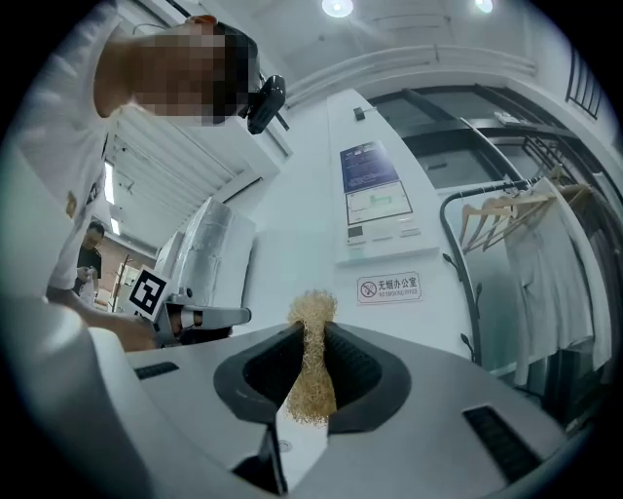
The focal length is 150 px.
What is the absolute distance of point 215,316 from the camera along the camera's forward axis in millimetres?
179

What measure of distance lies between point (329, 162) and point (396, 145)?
48.9cm

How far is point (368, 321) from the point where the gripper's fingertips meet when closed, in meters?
0.52

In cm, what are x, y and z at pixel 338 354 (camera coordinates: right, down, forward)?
(1.6, 6.7, 8.2)

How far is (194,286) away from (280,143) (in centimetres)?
148.2

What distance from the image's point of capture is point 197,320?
0.544 ft

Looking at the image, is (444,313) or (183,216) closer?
(444,313)

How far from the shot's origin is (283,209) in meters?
1.03

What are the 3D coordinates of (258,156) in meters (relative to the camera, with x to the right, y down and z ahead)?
(-0.505, -0.860, 1.182)

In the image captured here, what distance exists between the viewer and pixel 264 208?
116.8 cm

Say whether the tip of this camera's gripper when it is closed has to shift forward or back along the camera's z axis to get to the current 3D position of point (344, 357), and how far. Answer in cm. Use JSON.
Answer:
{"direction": "back", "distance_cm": 3.0}

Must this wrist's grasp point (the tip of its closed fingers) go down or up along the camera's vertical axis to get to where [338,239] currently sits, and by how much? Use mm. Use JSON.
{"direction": "up", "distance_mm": 101}

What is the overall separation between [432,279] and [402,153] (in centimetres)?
73.4

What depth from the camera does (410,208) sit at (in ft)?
1.85

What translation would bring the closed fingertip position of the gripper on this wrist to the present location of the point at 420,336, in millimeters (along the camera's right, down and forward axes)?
(381, 253, 297)

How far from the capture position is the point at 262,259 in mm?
915

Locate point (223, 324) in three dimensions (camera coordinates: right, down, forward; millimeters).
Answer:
(-132, 110, 183)

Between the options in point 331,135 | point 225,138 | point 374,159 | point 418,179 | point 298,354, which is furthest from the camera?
point 331,135

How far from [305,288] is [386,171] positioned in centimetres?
76.4

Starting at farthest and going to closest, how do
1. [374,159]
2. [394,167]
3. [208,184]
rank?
[208,184] → [374,159] → [394,167]

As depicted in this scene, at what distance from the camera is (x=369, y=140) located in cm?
88.4

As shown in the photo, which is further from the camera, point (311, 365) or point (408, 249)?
point (408, 249)

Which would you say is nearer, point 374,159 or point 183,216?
point 374,159

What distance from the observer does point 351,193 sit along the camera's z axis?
75.3 cm

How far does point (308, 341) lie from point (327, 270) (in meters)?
0.59

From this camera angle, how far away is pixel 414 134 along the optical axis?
1.03 meters

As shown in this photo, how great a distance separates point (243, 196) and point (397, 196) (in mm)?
1524
